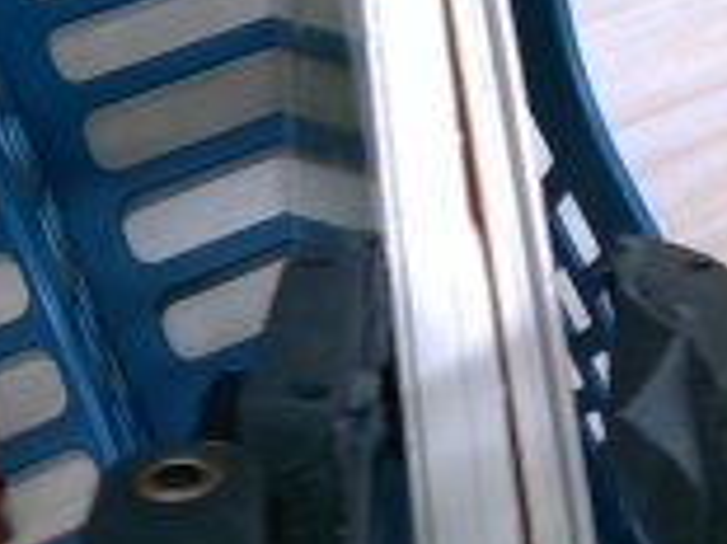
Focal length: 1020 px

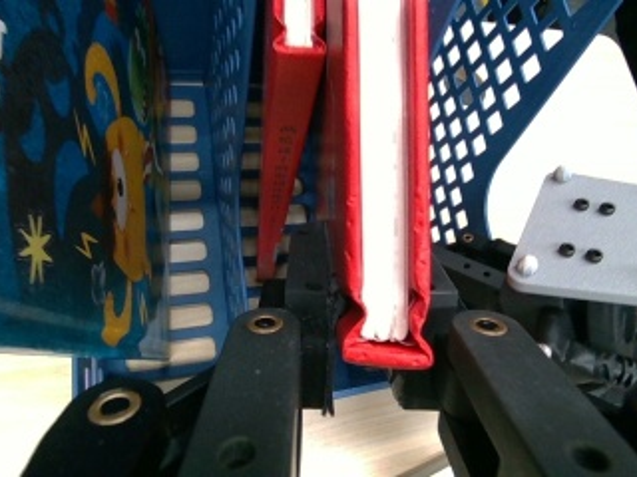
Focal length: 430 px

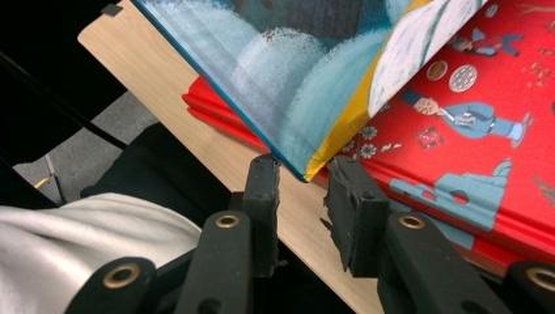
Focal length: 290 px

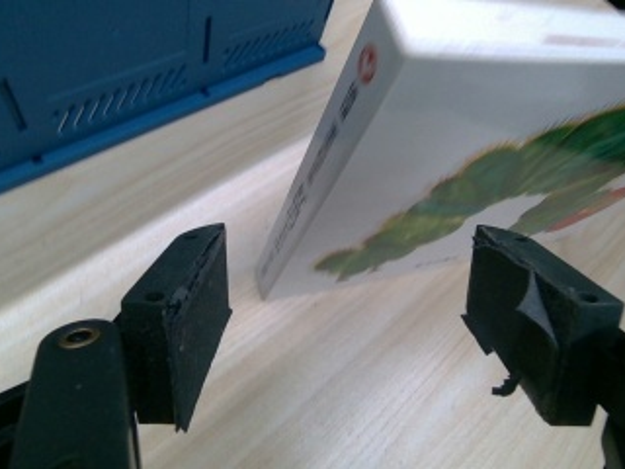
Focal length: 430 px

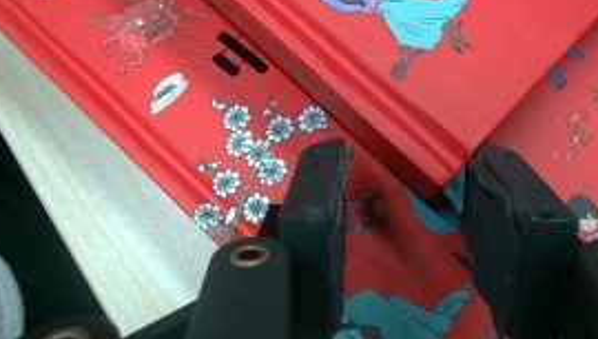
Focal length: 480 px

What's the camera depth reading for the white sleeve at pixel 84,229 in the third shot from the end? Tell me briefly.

Depth: 0.199 metres.

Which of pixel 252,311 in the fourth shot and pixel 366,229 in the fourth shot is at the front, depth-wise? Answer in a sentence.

The closer one is pixel 366,229 in the fourth shot.

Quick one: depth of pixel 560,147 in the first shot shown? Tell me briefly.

0.165 metres from the camera.

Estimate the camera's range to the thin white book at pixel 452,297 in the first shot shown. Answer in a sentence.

It's 0.091 metres away.

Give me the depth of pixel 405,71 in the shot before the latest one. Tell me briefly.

Maybe 0.075 metres.

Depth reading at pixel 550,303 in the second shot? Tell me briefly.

Around 0.134 metres.

